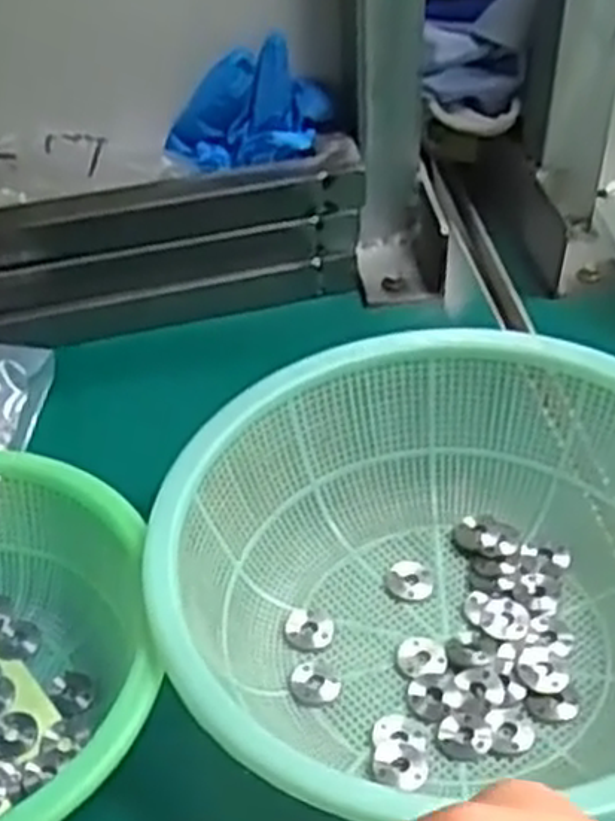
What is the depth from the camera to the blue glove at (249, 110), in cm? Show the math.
Edges: (165, 149), (289, 55)
Physical size parallel to the image plane ≈ 7.0 cm
Size in pixels = √((289 − 165)² + (149 − 55)²) = 156 px
Focal length ≈ 1050 px
Depth = focal length × physical size / size in pixels = 1050 × 7.0 / 156 = 47.1 cm
